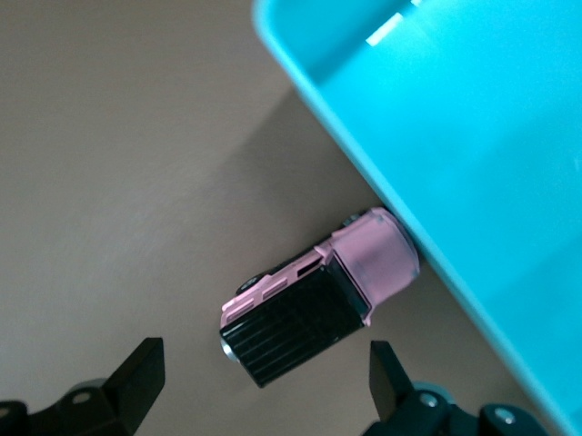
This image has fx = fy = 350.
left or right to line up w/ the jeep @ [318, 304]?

Right, that's it.

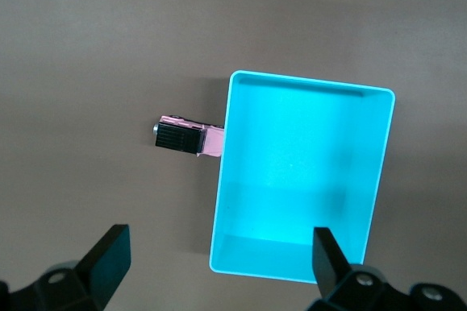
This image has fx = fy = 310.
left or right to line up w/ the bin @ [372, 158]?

Right, that's it.

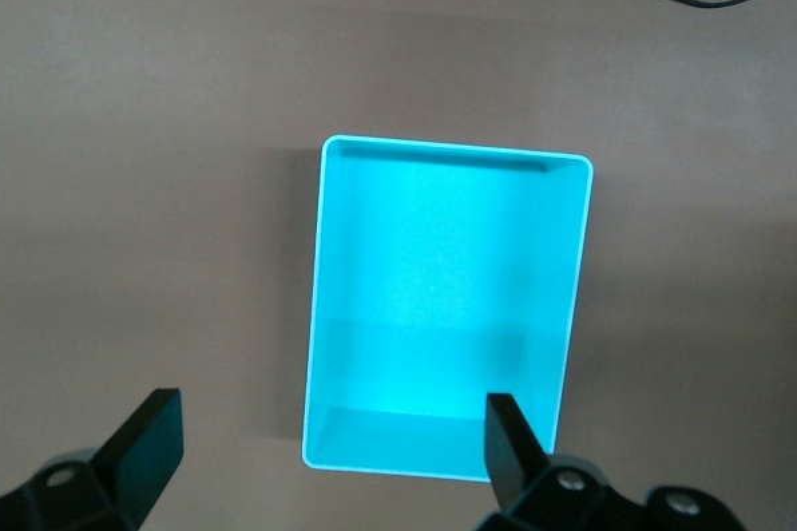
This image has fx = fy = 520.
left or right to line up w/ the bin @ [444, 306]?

Right, that's it.

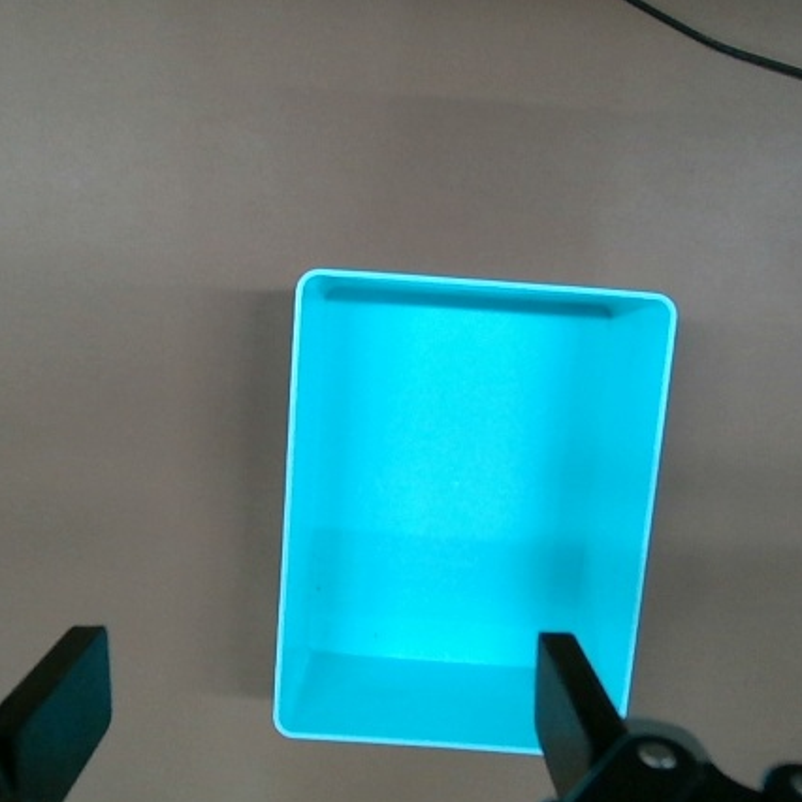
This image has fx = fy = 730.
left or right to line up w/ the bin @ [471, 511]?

Right, that's it.

